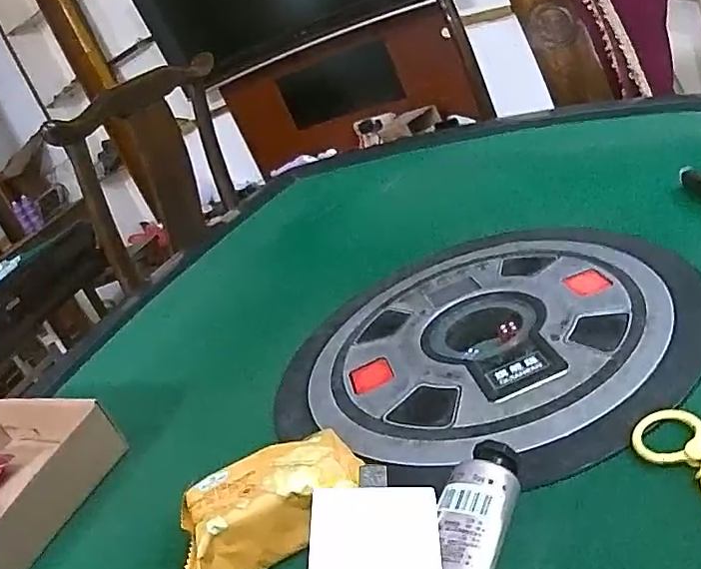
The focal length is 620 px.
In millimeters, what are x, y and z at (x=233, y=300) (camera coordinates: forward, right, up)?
(505, -97, -12)

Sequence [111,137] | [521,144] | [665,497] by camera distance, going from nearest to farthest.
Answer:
[665,497]
[521,144]
[111,137]

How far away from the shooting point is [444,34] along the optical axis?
2.18 metres

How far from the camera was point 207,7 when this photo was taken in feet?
7.69

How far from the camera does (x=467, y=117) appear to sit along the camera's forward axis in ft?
7.61

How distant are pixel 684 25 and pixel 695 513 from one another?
2.13 m

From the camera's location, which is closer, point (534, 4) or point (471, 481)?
point (471, 481)

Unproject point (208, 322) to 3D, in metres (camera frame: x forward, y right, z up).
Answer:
(0.484, -0.113, -0.028)

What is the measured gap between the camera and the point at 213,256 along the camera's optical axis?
2.149ft

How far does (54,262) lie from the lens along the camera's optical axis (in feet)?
5.97

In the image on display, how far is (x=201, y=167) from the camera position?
3.00 m

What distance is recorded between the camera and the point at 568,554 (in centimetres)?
17.2

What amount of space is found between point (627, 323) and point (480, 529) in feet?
0.46

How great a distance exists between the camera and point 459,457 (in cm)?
23.0

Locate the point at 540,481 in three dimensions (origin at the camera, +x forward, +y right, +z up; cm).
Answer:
(20.3, 6.8, -6.8)

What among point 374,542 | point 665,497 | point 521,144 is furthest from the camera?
point 521,144

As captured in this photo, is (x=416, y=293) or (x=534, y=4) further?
(x=534, y=4)

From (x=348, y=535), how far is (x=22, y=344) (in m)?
1.87

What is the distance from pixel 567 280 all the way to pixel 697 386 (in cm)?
11.3

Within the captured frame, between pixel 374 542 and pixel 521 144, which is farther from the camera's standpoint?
pixel 521 144

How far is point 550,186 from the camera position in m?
0.46

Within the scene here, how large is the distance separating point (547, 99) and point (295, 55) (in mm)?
1009

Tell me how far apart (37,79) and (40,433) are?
3.08m
